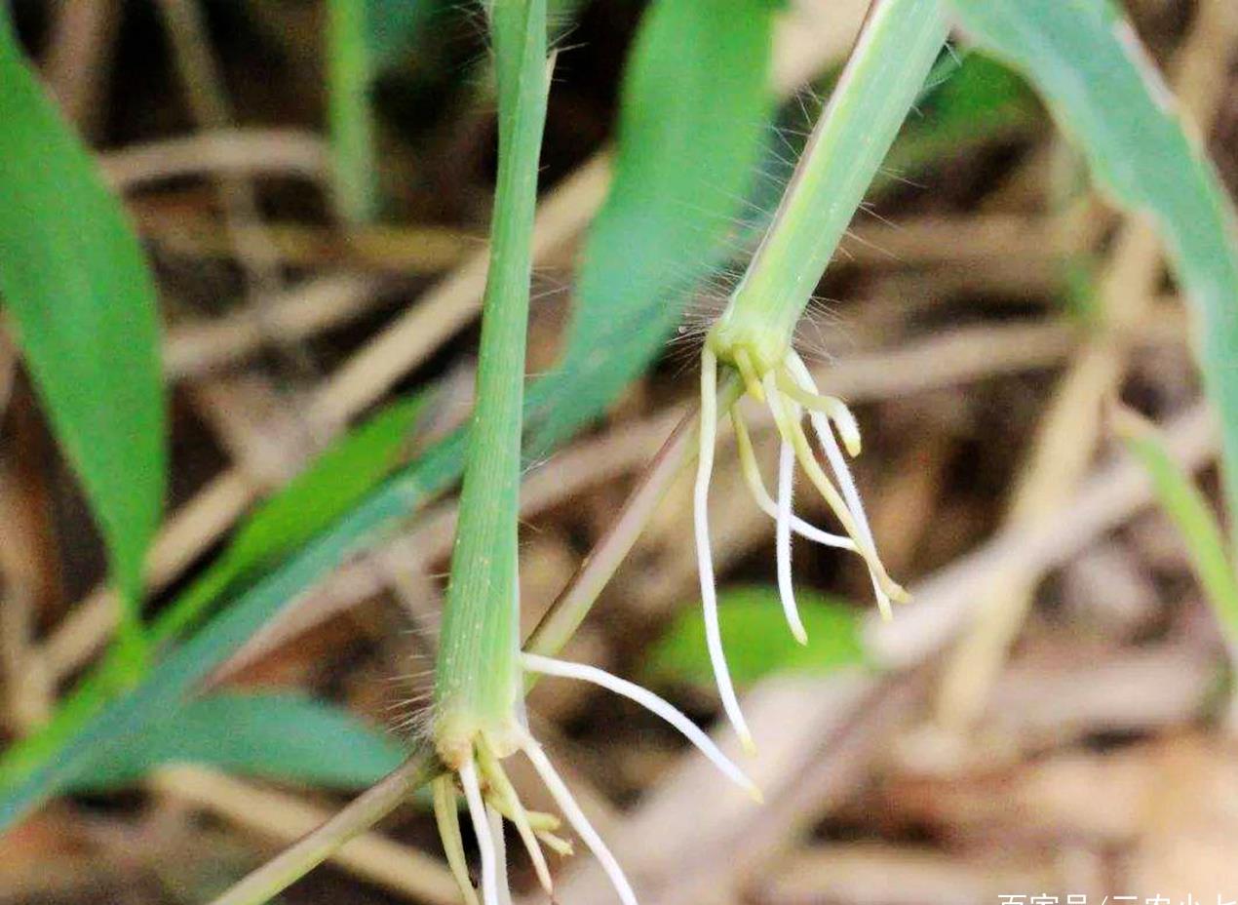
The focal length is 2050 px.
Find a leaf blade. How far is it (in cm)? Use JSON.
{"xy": [253, 744], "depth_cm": 14.3}
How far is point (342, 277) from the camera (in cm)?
18.6
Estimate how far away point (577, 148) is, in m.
0.190
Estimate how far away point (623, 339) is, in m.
0.130
